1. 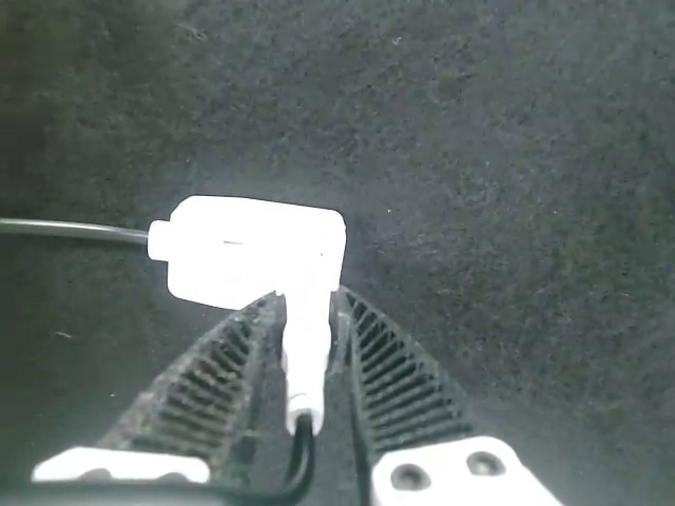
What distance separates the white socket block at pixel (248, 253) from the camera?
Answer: 14 cm
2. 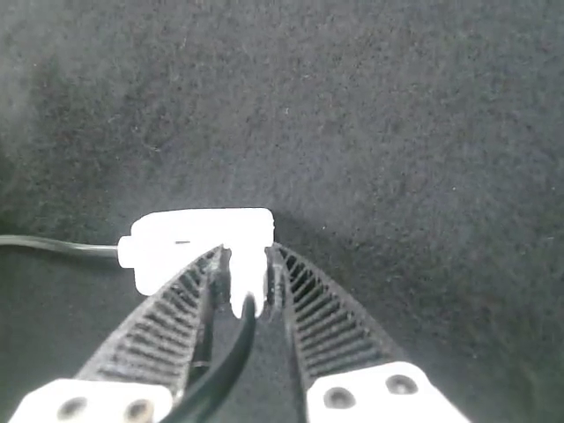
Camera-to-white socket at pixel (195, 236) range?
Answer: 14 cm
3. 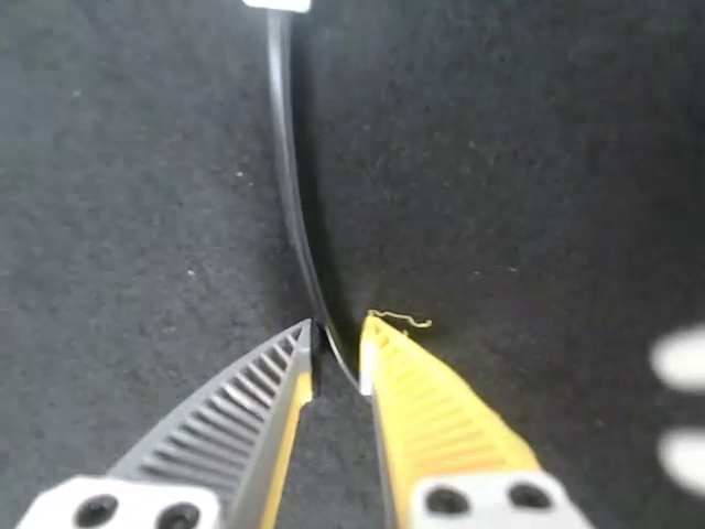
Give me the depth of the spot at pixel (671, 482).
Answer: 15 cm
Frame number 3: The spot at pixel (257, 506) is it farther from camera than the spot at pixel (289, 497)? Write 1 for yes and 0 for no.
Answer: 0
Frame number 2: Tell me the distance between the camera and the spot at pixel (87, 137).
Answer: 16 cm
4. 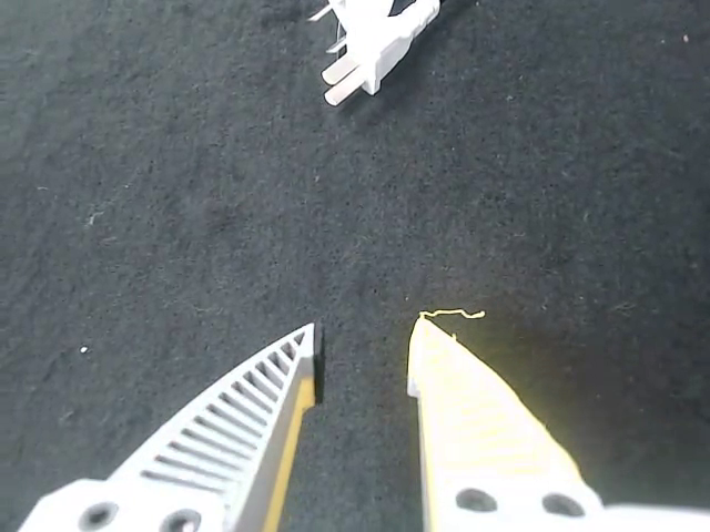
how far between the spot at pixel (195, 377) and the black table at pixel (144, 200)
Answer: 7 cm
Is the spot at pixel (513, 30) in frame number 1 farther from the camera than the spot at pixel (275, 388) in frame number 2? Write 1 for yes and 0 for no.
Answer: 0
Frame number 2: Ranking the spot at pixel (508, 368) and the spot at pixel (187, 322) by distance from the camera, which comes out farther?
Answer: the spot at pixel (508, 368)
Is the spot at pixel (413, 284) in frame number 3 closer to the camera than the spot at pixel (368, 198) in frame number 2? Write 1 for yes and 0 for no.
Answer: 1
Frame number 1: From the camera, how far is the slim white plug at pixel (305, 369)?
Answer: 11 cm
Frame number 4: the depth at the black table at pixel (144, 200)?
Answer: 19 cm
